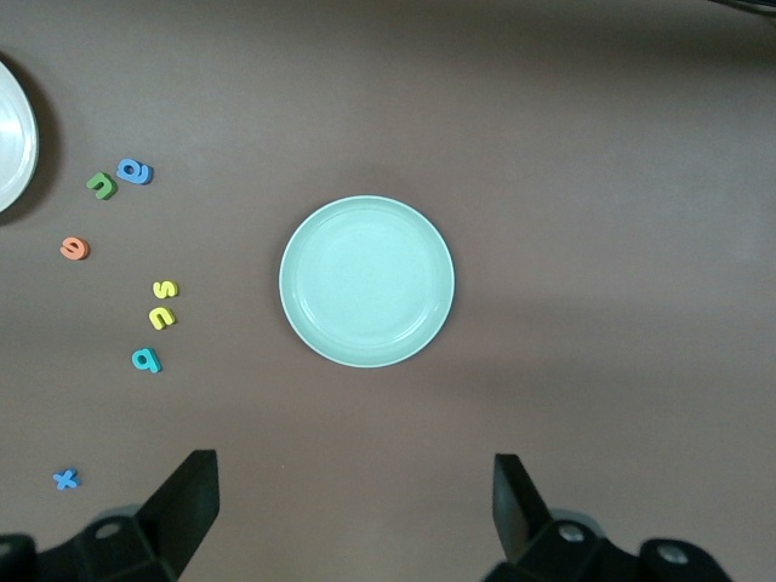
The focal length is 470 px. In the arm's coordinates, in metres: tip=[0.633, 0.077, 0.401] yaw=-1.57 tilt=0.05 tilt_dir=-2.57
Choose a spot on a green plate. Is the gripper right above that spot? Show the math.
Green plate: at (367, 278)
Going straight down, the gripper lands at: (370, 291)
Error right in the image ~ -0.003 m
Error up in the image ~ 0.016 m
Image right, in the arm's axes = (cos(yaw), sin(yaw)) = (cos(-1.57), sin(-1.57)) = (0.001, -1.000)
Image up, in the arm's axes = (-sin(yaw), cos(yaw)) = (1.000, 0.001)
Move = error right * image right + error up * image up = -0.003 * (0.001, -1.000) + 0.016 * (1.000, 0.001) = (0.016, 0.003) m
New position = tip + move = (0.633, 0.077) + (0.016, 0.003) = (0.649, 0.080) m
Length of the move = sqrt(0.016**2 + 0.003**2) = 0.016 m
Lined up (within 0.02 m)? 0.016 < 0.02, so yes
